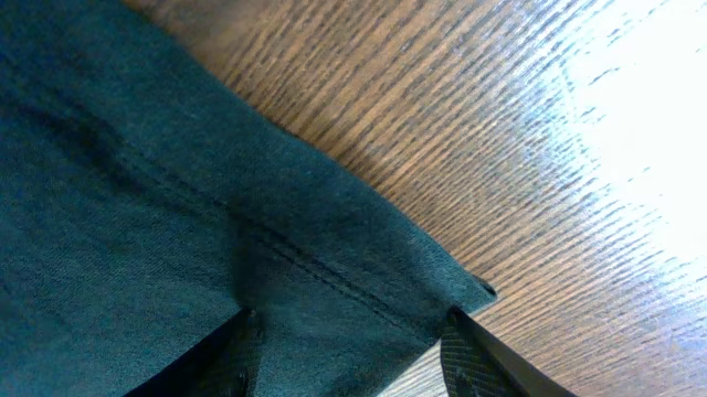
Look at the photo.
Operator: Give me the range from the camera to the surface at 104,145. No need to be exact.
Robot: Around 7 centimetres.
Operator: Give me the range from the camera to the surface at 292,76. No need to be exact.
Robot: Around 7 centimetres.
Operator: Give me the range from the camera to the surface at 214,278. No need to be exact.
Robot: Around 9 centimetres.
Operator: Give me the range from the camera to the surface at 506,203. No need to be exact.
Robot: Around 8 centimetres.
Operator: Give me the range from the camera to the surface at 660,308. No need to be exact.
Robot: Around 9 centimetres.
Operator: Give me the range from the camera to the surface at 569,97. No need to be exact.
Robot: Around 7 centimetres.
